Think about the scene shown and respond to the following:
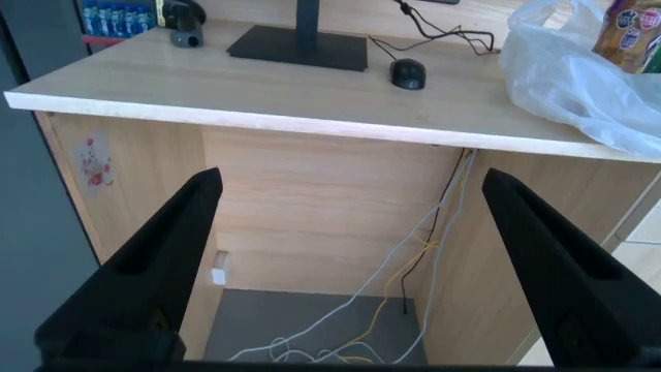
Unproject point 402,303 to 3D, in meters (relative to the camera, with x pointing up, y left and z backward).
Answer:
(-0.392, -0.263, -1.225)

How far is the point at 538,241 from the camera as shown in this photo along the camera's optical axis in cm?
9.7

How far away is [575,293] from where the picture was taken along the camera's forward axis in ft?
0.269

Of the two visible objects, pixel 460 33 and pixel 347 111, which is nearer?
pixel 347 111

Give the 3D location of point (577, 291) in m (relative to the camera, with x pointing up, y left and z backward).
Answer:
(-0.023, -0.060, -0.081)

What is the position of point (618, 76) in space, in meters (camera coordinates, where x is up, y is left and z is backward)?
(0.125, -0.306, -0.358)

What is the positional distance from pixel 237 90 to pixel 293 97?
7.1 cm

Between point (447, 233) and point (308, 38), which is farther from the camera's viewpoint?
point (447, 233)

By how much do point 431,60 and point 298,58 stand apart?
25.4 centimetres

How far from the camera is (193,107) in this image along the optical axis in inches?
14.68

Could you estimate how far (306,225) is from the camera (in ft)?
3.420

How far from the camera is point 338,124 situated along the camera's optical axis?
380mm

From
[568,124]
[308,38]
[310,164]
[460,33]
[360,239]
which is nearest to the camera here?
[568,124]

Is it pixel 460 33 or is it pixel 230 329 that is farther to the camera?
pixel 230 329

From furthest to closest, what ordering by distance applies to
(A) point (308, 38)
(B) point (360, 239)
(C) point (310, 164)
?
(B) point (360, 239), (C) point (310, 164), (A) point (308, 38)

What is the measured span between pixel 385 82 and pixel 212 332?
3.206 feet

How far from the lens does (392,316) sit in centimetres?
119.6

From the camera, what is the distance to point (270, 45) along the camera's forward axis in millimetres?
579

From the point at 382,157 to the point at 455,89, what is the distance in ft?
1.303

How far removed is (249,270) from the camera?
1.161 metres

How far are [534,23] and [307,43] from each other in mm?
355

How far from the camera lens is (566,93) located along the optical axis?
387 mm

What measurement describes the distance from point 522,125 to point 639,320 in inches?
16.13
